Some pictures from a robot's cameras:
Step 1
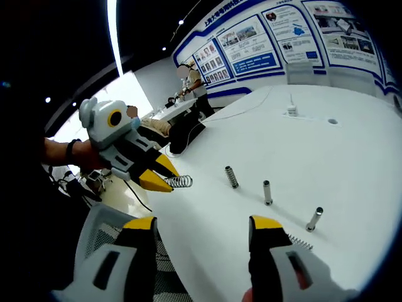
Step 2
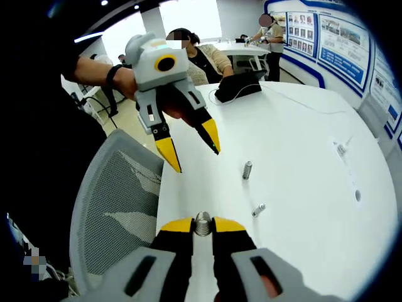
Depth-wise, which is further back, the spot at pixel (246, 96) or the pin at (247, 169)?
The spot at pixel (246, 96)

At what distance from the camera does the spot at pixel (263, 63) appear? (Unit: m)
1.70m

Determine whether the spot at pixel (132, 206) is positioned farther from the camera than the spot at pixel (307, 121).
No

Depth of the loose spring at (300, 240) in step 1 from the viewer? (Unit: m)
0.13m

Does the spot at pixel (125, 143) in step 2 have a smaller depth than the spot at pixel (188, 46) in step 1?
Yes

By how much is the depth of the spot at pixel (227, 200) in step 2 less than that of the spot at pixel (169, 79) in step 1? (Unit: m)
3.87m

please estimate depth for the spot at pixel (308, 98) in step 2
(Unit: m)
0.47m

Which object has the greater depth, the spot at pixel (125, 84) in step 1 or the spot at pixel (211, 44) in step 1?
The spot at pixel (125, 84) in step 1

